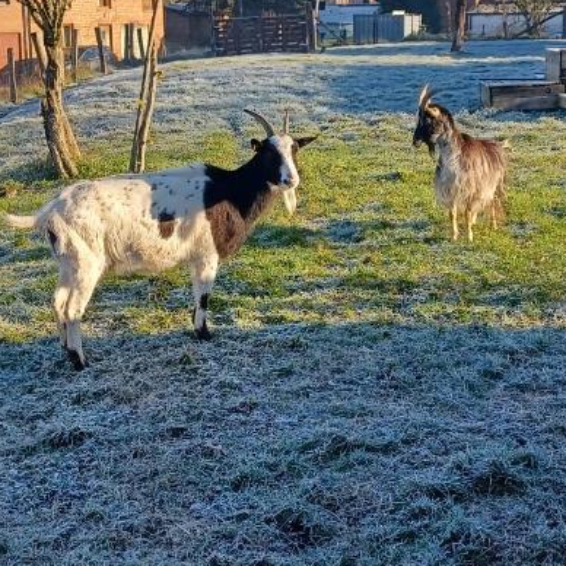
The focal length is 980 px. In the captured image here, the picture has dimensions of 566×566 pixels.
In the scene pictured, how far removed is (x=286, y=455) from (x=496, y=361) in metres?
1.78

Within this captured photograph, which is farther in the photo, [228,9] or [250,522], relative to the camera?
[228,9]

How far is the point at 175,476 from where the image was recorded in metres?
5.25

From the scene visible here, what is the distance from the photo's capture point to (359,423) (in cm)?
564

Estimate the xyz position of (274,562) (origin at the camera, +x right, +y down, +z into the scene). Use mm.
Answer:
(-31, 1209, 4373)

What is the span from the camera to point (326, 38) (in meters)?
46.1

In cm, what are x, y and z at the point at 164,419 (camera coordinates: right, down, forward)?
(-70, 81, 596)

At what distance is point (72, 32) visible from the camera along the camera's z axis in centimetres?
3512

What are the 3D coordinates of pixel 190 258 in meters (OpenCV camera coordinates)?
(-0.66, -0.18, 7.07)

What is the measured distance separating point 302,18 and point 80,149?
88.8 feet

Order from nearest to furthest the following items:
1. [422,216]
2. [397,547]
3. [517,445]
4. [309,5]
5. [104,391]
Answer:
[397,547], [517,445], [104,391], [422,216], [309,5]

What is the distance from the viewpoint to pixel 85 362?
6858 millimetres

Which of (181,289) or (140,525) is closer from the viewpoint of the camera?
(140,525)

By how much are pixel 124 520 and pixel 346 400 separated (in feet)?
5.39

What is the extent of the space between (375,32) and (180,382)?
143 feet

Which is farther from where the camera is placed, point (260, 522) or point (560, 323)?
point (560, 323)

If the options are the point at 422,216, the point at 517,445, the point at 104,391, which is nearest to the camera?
the point at 517,445

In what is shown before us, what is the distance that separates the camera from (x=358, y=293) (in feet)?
26.0

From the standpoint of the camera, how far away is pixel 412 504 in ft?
15.6

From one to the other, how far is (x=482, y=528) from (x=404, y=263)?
4.34 metres

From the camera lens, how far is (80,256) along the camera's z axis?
21.8ft

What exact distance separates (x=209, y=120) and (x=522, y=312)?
33.6 feet

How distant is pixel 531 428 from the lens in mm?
5444
